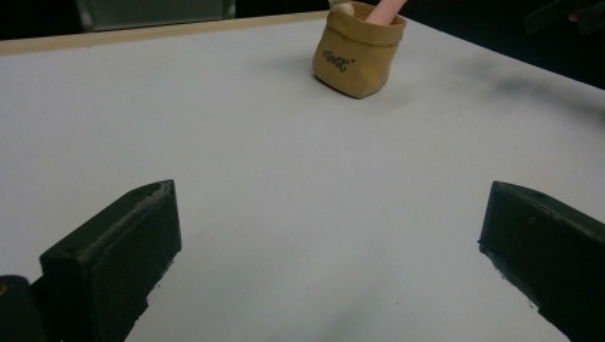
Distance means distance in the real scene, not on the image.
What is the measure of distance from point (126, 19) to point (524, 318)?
1855 millimetres

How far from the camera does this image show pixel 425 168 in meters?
0.262

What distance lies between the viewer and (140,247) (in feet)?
0.219

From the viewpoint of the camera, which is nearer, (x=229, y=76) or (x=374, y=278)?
(x=374, y=278)

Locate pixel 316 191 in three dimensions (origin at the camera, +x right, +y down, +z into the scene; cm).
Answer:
(0.9, 1.4, 21.8)

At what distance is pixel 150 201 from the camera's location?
7.2 cm

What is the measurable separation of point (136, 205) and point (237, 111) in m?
0.219

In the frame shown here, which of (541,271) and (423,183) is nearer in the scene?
(541,271)

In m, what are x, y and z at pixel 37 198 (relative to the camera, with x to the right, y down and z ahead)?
(-0.150, 0.016, 0.174)

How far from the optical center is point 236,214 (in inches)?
7.51

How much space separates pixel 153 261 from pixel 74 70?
0.300m

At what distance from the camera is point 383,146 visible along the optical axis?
0.277m

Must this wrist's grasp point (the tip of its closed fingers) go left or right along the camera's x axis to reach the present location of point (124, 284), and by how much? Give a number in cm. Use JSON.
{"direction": "left", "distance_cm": 4.5}

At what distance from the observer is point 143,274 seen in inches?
2.68

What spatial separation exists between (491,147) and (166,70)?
1.107 feet

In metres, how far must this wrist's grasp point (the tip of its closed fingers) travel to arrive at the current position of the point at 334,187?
0.111

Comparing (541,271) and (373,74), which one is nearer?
(541,271)

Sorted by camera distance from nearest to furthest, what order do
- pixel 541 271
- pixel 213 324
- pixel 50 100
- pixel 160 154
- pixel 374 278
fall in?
pixel 541 271 → pixel 213 324 → pixel 374 278 → pixel 160 154 → pixel 50 100

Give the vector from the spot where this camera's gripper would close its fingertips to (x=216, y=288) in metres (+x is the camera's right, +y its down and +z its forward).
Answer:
(-0.053, 0.051, 0.040)

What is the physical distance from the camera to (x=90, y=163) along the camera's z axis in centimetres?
20.2

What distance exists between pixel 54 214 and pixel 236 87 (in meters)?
0.192

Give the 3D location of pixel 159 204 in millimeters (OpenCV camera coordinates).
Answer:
(-34, 8, 74)

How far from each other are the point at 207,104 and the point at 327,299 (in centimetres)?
20.0

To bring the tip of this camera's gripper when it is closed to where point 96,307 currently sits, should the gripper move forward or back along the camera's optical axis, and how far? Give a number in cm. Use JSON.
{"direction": "back", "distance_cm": 5.9}

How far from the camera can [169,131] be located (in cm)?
24.0

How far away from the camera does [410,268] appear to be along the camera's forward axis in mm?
182

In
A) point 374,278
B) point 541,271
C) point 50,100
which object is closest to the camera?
point 541,271
